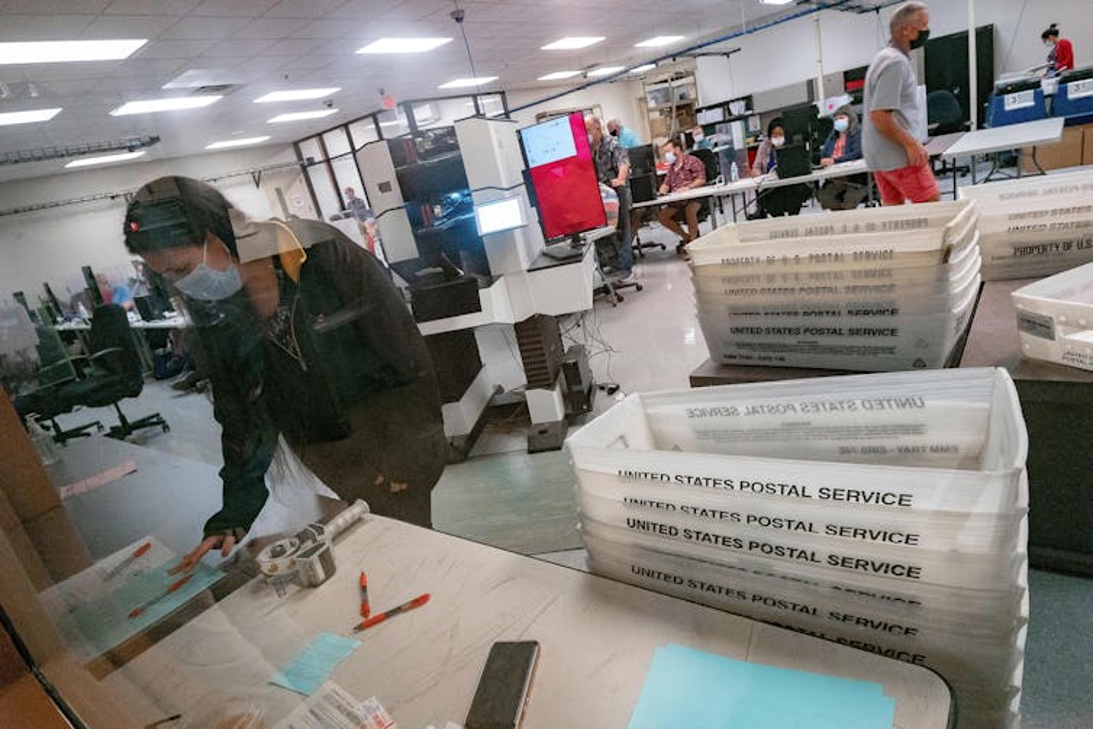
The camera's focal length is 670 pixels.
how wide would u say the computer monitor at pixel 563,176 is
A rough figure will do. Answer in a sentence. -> Measured across, the computer monitor at pixel 563,176 comes to 0.3 meters.
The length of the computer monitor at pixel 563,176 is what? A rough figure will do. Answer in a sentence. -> Along its longest axis, the computer monitor at pixel 563,176 measures 0.6 meters.
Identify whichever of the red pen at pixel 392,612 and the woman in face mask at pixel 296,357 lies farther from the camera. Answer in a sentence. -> Checking the red pen at pixel 392,612 against the woman in face mask at pixel 296,357, the farther from the camera turns out to be the woman in face mask.
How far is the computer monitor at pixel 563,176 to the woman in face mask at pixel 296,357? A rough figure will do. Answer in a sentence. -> The vector from the computer monitor at pixel 563,176 to the woman in face mask at pixel 296,357 has a length of 2.3 meters.
